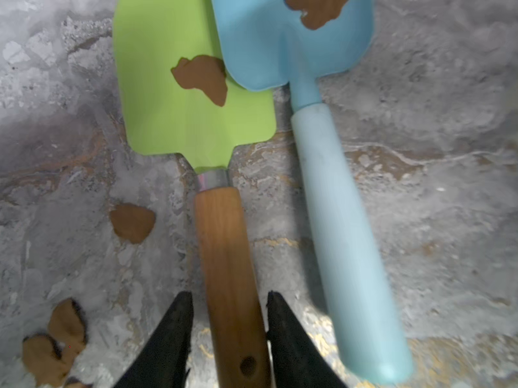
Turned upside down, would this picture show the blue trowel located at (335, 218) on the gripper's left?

yes

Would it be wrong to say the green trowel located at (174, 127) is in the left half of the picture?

no

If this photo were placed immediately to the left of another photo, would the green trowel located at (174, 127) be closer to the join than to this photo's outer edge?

no

